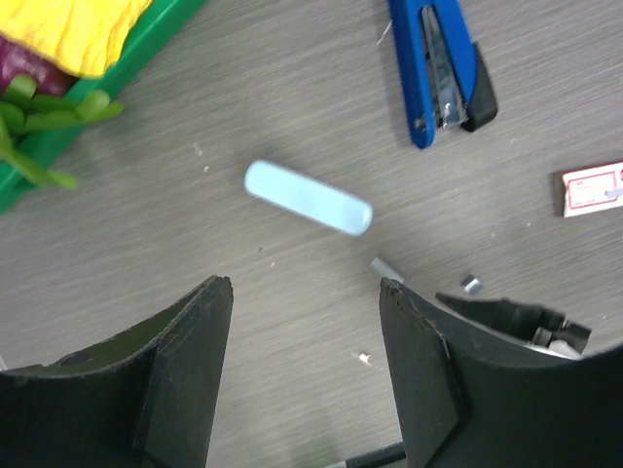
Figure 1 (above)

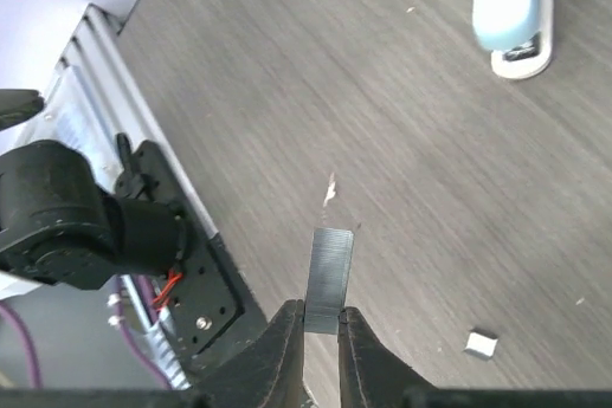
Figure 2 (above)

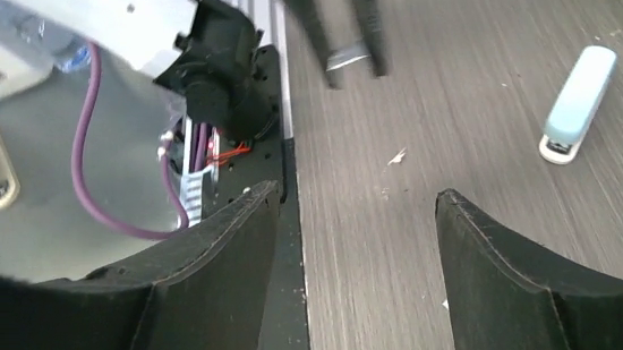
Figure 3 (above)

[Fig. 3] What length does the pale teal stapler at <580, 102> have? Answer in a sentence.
The object referred to as the pale teal stapler at <580, 102> is roughly 108 millimeters long.

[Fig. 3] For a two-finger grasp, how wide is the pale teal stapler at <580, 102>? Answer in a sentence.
The physical width of the pale teal stapler at <580, 102> comes out to 30 millimeters.

